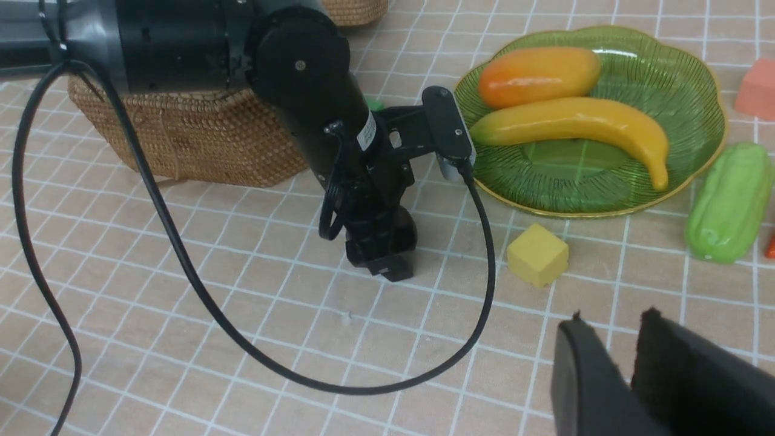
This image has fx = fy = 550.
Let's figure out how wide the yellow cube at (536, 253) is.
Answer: 4.8 cm
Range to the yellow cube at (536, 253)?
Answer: 44.0 cm
